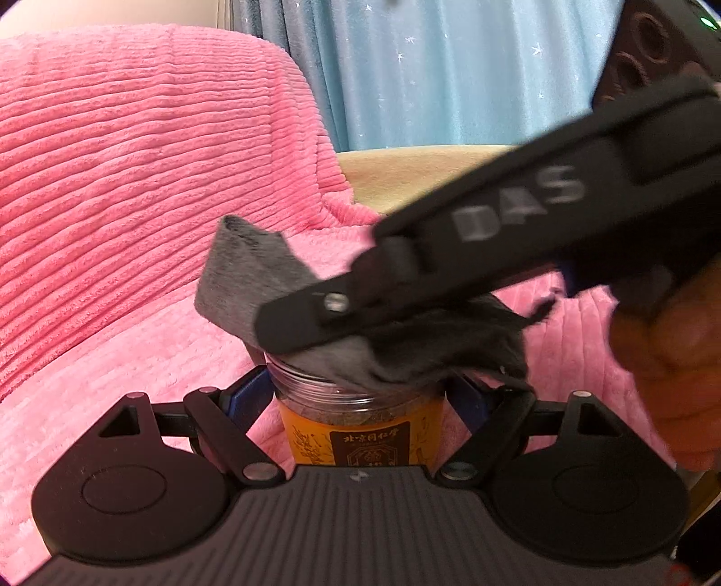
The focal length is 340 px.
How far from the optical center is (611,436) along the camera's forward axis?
6.7 centimetres

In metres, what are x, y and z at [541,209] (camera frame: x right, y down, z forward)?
(0.038, -0.019, 0.061)

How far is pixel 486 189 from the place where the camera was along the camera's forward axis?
2.69 inches

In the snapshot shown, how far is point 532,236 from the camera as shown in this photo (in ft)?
0.208

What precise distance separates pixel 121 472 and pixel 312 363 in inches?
2.74

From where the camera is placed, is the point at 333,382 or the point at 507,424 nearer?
the point at 507,424

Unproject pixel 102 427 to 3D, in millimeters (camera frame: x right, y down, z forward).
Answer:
(-68, 33, 69)

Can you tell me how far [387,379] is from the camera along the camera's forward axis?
0.345ft

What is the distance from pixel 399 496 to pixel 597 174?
73 mm

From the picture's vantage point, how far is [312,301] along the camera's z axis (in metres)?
0.106

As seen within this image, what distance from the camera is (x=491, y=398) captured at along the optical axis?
0.346 ft

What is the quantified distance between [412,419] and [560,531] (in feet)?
0.264

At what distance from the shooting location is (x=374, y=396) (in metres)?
0.112

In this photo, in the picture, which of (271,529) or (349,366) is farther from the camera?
(349,366)

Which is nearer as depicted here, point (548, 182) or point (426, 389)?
point (548, 182)

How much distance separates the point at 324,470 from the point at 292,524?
0.057 ft

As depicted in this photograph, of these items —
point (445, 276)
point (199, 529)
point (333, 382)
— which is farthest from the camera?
point (333, 382)

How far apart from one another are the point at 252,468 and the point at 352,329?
0.051 metres

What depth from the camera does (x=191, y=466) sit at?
0.059 metres

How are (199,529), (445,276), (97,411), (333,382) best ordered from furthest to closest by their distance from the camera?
(97,411) → (333,382) → (445,276) → (199,529)

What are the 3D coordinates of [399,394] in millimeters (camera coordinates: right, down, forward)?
(14, 31, 113)

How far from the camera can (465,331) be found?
105 millimetres

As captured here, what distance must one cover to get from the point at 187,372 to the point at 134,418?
234 millimetres
